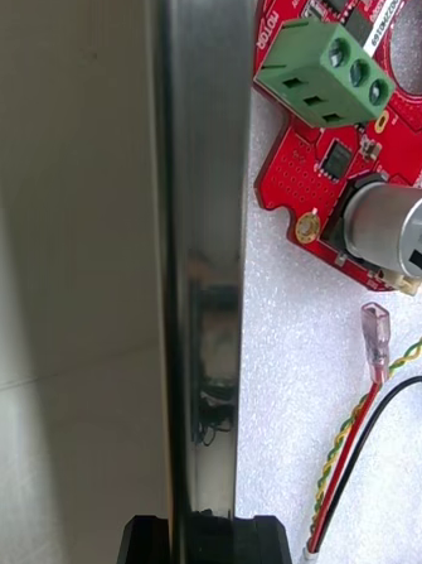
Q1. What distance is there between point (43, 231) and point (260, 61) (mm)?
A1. It comes to 63 millimeters.

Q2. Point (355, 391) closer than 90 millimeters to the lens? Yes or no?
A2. No.

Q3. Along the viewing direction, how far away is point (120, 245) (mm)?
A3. I'd estimate 112 millimeters.

